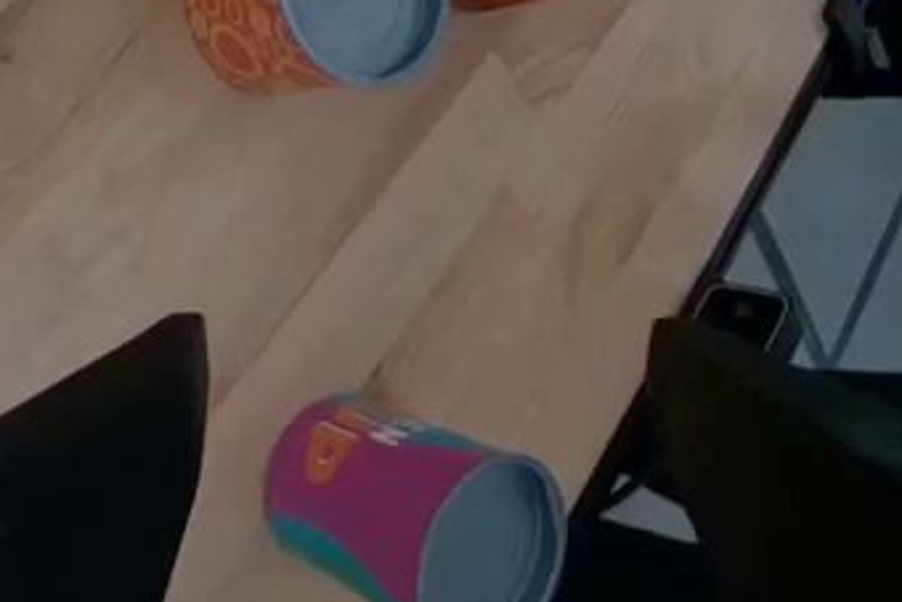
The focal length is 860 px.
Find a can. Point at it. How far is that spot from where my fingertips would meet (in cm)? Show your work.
Where the fingertips would meet: at (440, 359), depth: about 11.0 cm
Can: at (417, 510), depth: about 25.3 cm
Forward = object depth - fingertip depth = 25.3 - 11.0 = 14.3 cm
Right of the fingertips: about 0.7 cm
Down from the fingertips: about 7.0 cm
Distance = sqrt(forward^2 + right^2 + down^2) = sqrt(14.3^2 + 0.7^2 + 7.0^2) = 15.9 cm
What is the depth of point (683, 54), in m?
0.454
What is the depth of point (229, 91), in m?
0.291
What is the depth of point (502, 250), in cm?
37.7
